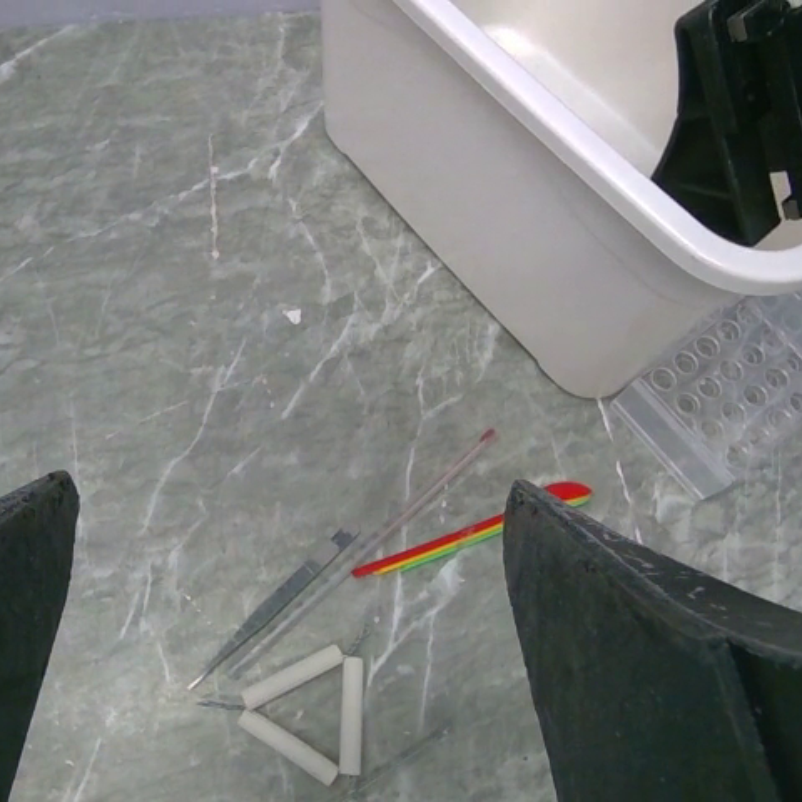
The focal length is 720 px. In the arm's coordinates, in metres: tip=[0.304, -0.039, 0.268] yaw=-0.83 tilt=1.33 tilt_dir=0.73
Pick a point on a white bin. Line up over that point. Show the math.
White bin: at (500, 99)
Going straight down, the gripper lands at: (286, 646)
Offset right in the image ≈ 0.087 m
Offset up in the image ≈ 0.203 m
Image right, in the arm's axes = (cos(yaw), sin(yaw)) = (cos(-0.83), sin(-0.83)) = (0.675, -0.738)
Image up, in the arm's axes = (-sin(yaw), cos(yaw)) = (0.738, 0.675)
Move = offset right × image right + offset up × image up = 0.087 × (0.675, -0.738) + 0.203 × (0.738, 0.675) = (0.209, 0.073) m
New position = tip + move = (0.304, -0.039) + (0.209, 0.073) = (0.513, 0.034) m
Length of the move = √(0.209² + 0.073²) = 0.221 m
Already lined up (within 0.02 m)? 0.221 ≥ 0.02, so no
